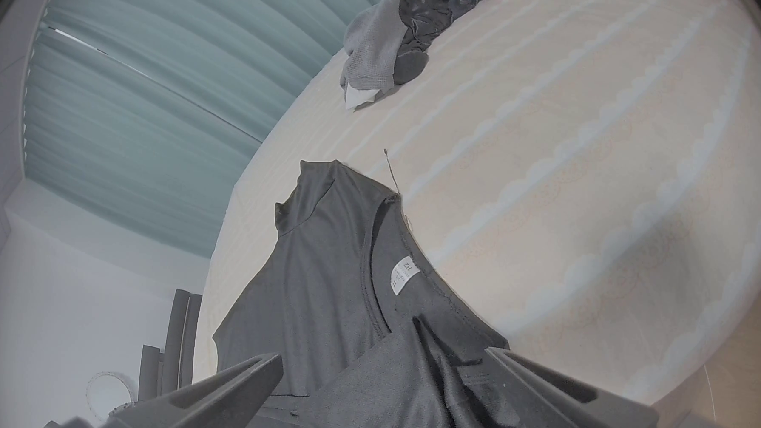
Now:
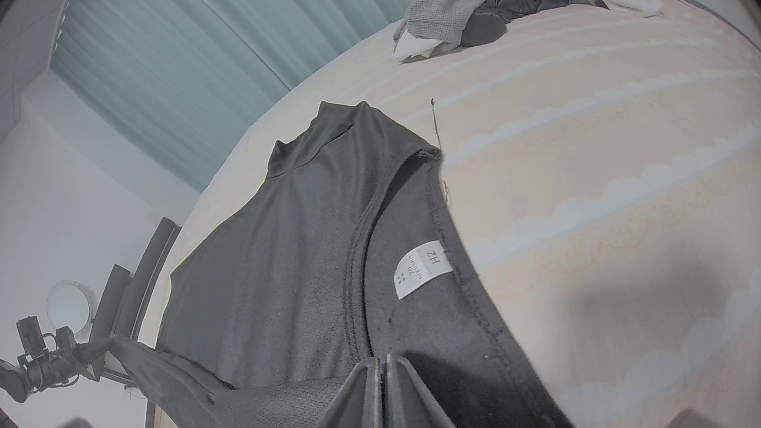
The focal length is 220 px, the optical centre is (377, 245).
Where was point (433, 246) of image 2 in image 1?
[406, 260]
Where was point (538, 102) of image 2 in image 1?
[455, 135]
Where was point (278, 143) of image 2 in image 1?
[277, 205]
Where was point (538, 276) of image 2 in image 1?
[465, 260]
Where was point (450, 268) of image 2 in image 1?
[418, 270]
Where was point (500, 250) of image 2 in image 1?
[443, 252]
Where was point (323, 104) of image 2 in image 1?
[302, 163]
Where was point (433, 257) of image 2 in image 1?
[408, 266]
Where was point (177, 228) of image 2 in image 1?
[194, 295]
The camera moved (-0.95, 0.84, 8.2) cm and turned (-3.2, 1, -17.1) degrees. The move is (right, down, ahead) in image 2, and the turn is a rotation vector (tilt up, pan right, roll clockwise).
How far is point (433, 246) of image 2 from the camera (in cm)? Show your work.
Same point in image 1: (406, 260)
Lens distortion: small
Corrected for the turn = (406, 260) rotated by (3.2, -1, 17.1) degrees = (398, 255)
Parallax in x = 398 - 433 = -35 px
Pixels from centre = 398 - 377 = 21 px
Depth = (focal length * move right - pixels from centre * move ahead) / parallax = (220 * (-0.95) - 21 * 8.2) / (-35) = (-209 - 172.2) / (-35) = -381.2 / (-35) = 10.9 cm
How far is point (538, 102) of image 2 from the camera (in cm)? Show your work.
Same point in image 1: (455, 135)
Lens distortion: too large to triangulate
Estimated depth ~ 12.2 cm
